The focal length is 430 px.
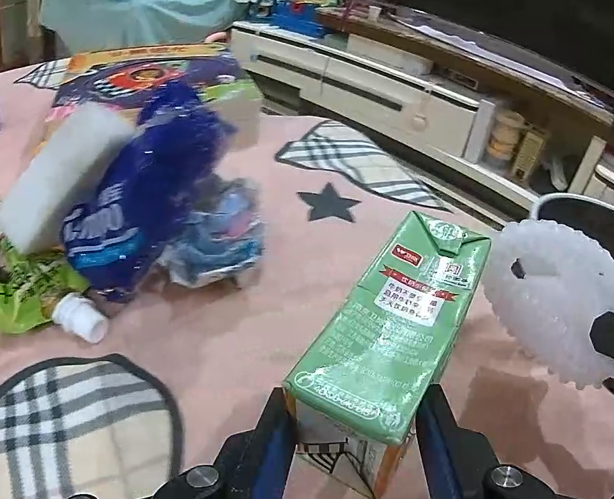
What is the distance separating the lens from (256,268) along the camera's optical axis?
9.51 inches

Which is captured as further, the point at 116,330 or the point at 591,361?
the point at 116,330

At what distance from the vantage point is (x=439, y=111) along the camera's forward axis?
4.232 feet

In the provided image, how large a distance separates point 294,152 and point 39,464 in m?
0.289

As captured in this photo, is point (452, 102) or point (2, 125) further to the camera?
point (452, 102)

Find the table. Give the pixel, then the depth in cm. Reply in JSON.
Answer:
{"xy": [235, 361], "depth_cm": 19.1}

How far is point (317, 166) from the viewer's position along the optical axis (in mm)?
343

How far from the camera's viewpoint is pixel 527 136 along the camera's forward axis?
1.186 metres

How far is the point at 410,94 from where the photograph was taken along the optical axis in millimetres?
1331

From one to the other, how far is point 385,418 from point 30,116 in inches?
18.62

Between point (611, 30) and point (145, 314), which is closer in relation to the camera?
point (145, 314)

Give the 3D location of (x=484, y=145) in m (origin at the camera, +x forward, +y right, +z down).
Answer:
(1.269, 0.563, -0.346)

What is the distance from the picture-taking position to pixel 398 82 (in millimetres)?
1340

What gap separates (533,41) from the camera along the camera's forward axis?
3.762 ft

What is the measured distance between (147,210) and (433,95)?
129.5cm

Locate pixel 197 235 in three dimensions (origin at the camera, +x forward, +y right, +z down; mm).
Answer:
(216, -56, -8)

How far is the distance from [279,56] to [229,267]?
1.624 m

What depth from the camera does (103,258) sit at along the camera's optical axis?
186 millimetres

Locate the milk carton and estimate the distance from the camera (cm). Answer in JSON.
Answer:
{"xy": [395, 319], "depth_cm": 11.5}
